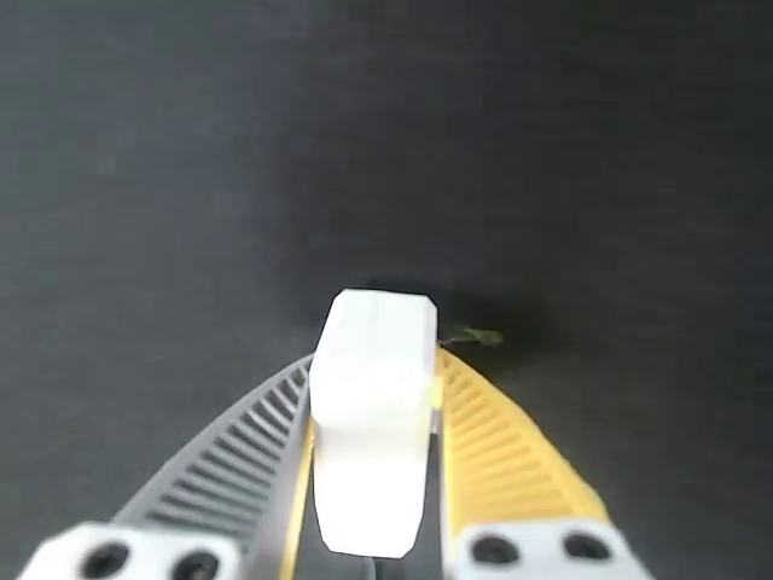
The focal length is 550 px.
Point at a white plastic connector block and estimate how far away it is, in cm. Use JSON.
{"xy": [371, 447], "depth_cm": 10.5}
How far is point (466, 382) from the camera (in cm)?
11.4
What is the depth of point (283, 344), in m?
0.129
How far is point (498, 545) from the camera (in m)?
0.076
